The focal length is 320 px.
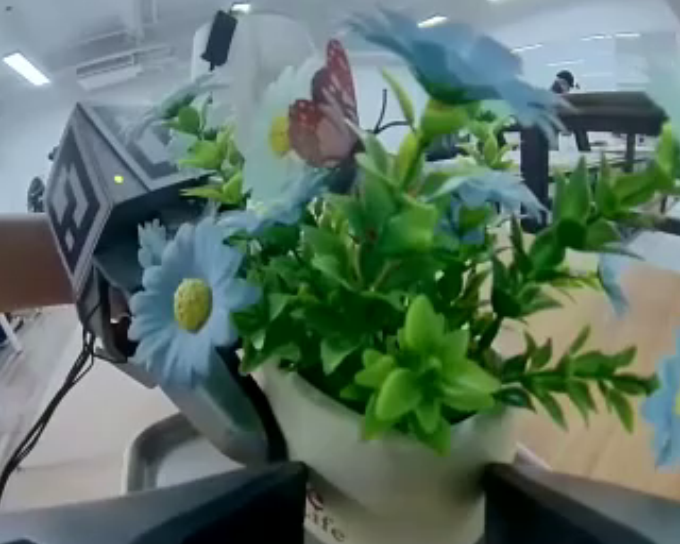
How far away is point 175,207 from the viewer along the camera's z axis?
0.159 metres

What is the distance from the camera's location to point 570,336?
25.6 cm

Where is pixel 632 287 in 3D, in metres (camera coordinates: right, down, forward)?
(0.364, 0.013, 0.302)

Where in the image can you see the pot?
(389, 494)

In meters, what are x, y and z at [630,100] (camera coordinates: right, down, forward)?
(0.499, -0.326, 0.400)

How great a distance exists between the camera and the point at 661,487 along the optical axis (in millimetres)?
105

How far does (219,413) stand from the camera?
0.113 metres

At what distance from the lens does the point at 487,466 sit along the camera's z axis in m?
0.097

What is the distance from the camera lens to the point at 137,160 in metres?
0.146

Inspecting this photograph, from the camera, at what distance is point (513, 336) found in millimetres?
280

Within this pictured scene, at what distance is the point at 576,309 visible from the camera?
29.5 cm

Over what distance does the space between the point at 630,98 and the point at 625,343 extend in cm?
49.4
